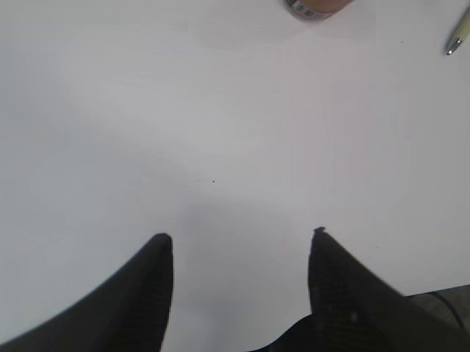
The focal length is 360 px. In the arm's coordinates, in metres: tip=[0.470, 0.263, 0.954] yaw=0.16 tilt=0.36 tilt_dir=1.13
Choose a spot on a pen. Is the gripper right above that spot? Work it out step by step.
Pen: pixel (459, 36)
Going straight down, the gripper lands at: (192, 186)
Gap right in the image ≈ 0.243 m
Gap up in the image ≈ 0.134 m
Image right, in the arm's axes = (cos(yaw), sin(yaw)) = (cos(0.16), sin(0.16)) = (0.987, 0.159)
Image up, in the arm's axes = (-sin(yaw), cos(yaw)) = (-0.159, 0.987)
Move = gap right * image right + gap up * image up = 0.243 * (0.987, 0.159) + 0.134 * (-0.159, 0.987) = (0.219, 0.171) m
New position = tip + move = (0.470, 0.263) + (0.219, 0.171) = (0.689, 0.434) m
Length of the move = sqrt(0.219^2 + 0.171^2) = 0.278 m
Lined up (within 0.02 m)? 0.278 >= 0.02, so no
